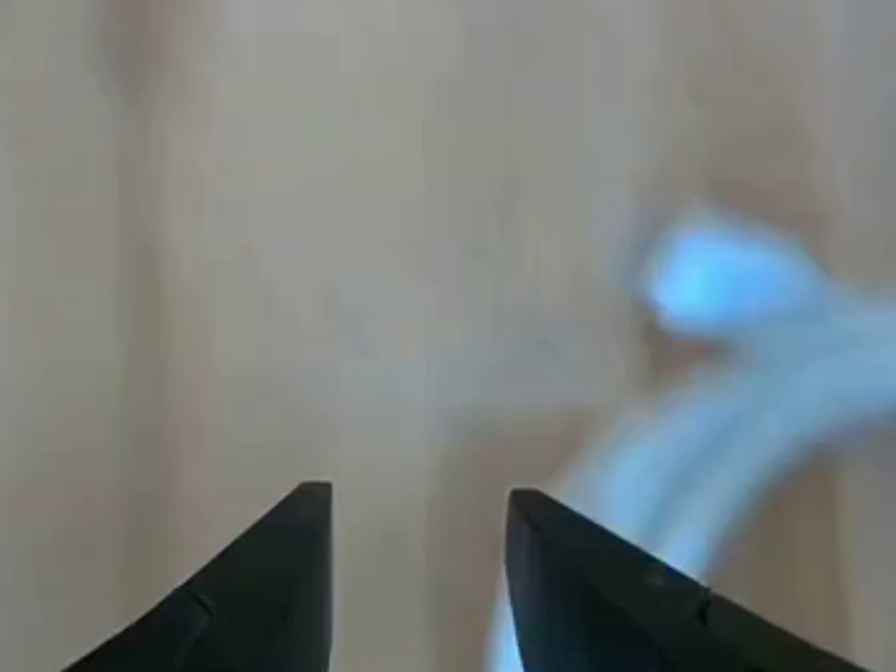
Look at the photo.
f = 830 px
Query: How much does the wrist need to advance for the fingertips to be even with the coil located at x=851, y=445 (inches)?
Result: 2.6 inches.
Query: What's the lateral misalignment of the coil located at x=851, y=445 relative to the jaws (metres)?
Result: Right: 0.099 metres.
